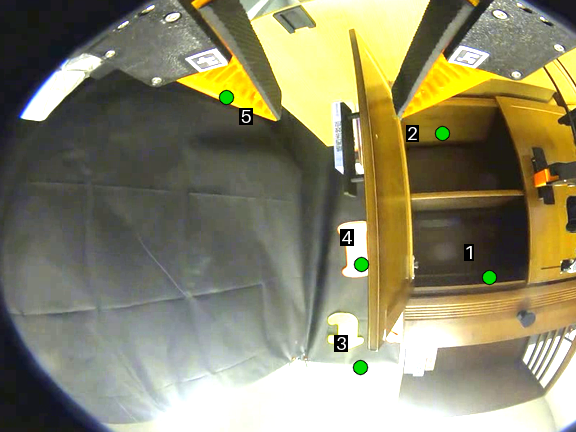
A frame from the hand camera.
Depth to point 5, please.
11.5 cm
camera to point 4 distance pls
109.1 cm
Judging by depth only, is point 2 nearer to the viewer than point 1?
no
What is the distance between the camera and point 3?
111.8 cm
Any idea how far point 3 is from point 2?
150.8 cm
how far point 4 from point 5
111.0 cm
